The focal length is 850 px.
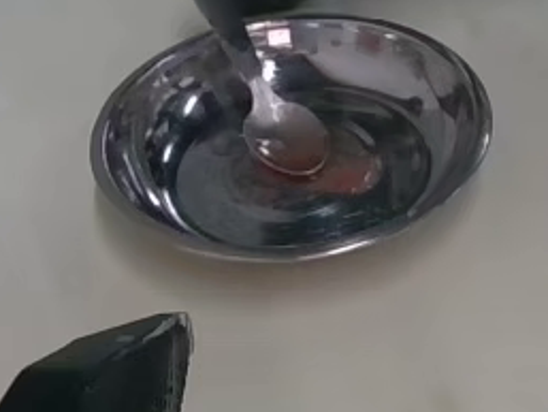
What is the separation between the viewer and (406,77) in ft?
1.073

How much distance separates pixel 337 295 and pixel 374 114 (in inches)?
3.47

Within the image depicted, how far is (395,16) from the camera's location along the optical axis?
0.388 metres

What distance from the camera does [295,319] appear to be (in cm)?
26.7

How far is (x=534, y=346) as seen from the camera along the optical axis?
24.4 centimetres

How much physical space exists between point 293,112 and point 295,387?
0.126m

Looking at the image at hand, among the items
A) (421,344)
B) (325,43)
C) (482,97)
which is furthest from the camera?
(325,43)

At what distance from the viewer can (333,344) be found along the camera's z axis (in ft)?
0.844

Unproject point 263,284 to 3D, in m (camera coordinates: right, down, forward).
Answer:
(-0.003, 0.027, 0.280)

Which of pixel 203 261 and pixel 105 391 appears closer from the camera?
pixel 105 391

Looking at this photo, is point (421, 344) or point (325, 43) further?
point (325, 43)

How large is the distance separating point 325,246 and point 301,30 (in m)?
0.119

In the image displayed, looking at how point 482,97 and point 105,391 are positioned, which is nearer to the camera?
point 105,391

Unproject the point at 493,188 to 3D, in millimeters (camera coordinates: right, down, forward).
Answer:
(79, -6, 298)

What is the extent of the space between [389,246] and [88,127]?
0.142 meters

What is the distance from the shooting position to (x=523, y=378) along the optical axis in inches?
9.30

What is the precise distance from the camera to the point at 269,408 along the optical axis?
0.244 m

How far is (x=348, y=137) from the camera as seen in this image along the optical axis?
0.324 m

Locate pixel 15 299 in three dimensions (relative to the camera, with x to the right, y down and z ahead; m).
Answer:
(-0.084, 0.032, 0.293)

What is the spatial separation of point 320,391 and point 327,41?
155 millimetres

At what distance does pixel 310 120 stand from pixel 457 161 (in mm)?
70

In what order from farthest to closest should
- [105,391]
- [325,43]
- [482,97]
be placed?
1. [325,43]
2. [482,97]
3. [105,391]

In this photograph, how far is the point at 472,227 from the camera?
285 mm
